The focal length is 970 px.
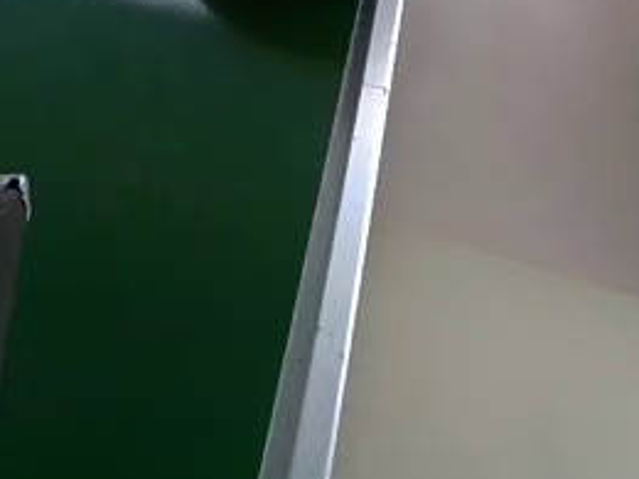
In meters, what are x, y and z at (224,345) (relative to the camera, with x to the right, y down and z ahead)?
(-0.017, 0.019, 0.178)

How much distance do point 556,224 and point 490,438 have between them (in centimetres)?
6.8

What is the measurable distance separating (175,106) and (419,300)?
75 millimetres

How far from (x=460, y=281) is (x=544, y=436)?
4.3cm

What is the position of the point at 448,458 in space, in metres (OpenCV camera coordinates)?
(0.027, 0.046, 0.212)

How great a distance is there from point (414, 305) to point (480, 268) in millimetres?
22

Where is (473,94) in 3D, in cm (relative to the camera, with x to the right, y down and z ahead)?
(4.6, -4.4, 28.9)

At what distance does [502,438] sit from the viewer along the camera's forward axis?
0.216m

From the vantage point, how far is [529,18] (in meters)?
0.315

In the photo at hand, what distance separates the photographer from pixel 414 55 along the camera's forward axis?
0.298 meters

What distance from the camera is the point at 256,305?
185mm

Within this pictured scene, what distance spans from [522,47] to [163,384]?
184 mm

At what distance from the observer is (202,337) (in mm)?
178

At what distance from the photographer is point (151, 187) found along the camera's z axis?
0.199 m

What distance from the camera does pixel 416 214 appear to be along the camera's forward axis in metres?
0.255

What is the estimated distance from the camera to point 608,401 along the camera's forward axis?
0.738 feet

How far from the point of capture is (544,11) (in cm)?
31.8

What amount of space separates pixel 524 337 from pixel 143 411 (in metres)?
0.104
